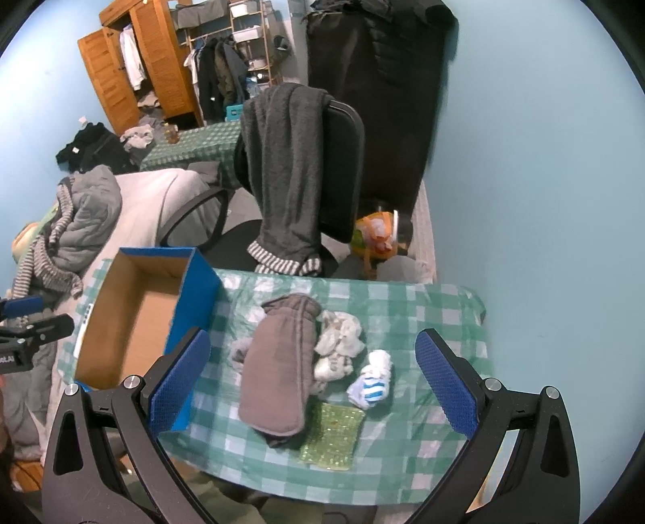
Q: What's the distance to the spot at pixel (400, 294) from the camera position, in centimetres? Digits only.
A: 42.7
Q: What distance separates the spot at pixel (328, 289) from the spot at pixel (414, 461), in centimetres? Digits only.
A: 34.0
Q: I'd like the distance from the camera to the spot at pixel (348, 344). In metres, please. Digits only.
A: 0.355
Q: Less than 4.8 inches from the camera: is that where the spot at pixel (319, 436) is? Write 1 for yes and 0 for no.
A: 0
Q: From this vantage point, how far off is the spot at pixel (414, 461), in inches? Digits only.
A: 10.3
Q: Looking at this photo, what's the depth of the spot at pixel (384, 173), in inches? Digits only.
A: 41.3
